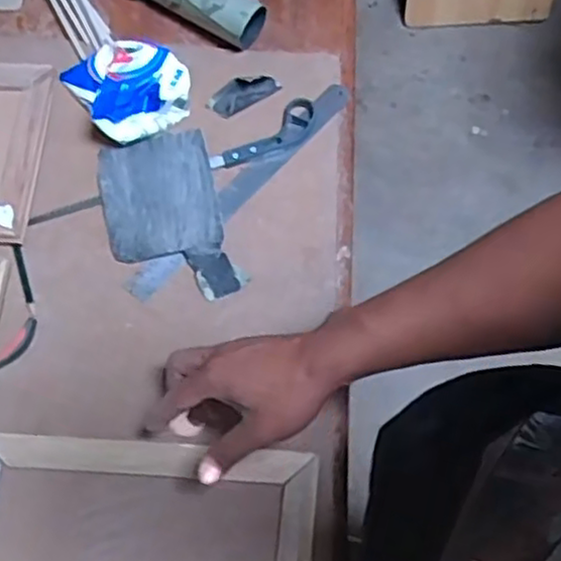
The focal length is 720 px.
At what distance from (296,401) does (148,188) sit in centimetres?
30.5

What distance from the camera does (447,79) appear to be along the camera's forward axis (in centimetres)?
175.0

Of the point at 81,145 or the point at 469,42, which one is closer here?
the point at 81,145

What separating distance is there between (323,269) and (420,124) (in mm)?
1079

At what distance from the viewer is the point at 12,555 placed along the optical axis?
1.911 ft

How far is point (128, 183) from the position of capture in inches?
28.59

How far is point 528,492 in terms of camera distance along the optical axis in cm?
36.5

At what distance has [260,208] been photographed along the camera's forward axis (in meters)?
0.722

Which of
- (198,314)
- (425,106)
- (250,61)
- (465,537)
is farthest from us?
(425,106)

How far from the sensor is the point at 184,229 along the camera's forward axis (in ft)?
2.331

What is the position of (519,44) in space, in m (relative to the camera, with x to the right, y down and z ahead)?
(0.585, -0.580, 1.806)

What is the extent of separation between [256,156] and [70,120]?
200mm

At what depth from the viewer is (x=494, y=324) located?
1.563 feet

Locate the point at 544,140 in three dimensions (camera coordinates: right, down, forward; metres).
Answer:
(0.620, -0.330, 1.733)

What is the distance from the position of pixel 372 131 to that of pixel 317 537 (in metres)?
1.219

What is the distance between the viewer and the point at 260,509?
608 millimetres

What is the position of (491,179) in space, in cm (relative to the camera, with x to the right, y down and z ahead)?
(47.6, -22.9, 165.5)

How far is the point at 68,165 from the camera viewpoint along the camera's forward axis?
730 mm

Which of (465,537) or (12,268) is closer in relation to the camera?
(465,537)

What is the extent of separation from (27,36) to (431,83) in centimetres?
115.2

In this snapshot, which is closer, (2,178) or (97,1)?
(2,178)

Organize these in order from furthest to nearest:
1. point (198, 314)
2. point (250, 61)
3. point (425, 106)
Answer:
point (425, 106)
point (250, 61)
point (198, 314)

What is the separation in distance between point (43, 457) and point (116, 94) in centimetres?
36.7
